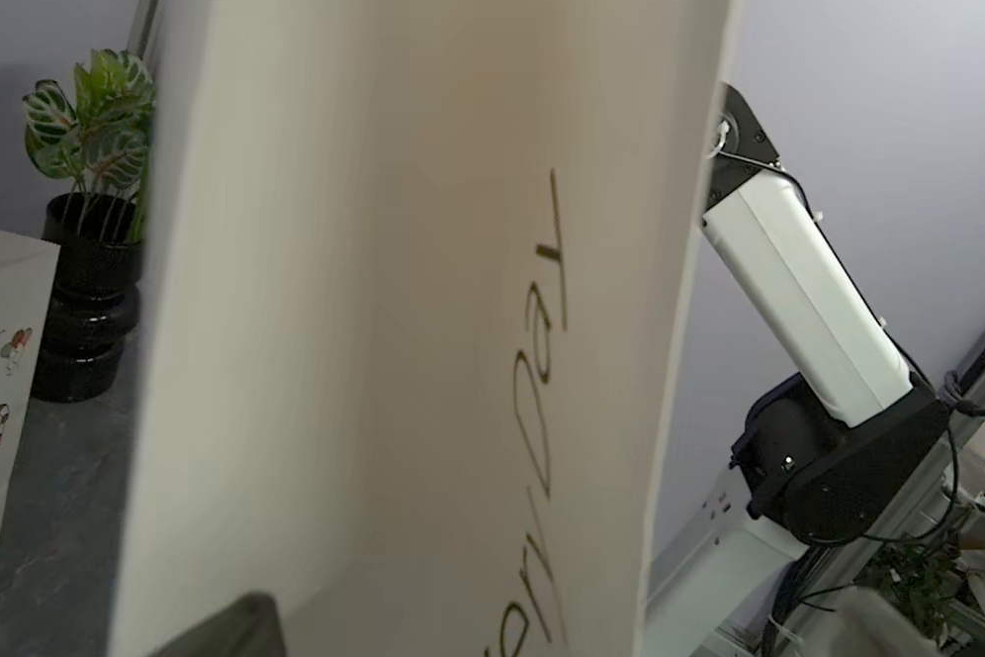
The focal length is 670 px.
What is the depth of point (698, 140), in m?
0.070
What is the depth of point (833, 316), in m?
0.396
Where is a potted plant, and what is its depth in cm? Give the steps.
Location: (91, 136)
Edge pixels: (89, 59), (89, 397)
Size in the image = 397 - 59 = 338 px
Real size: about 31.3 cm
Depth = focal length * real size / size in the image = 670 * 31.3 / 338 = 62.0 cm
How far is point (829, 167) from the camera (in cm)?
70.8
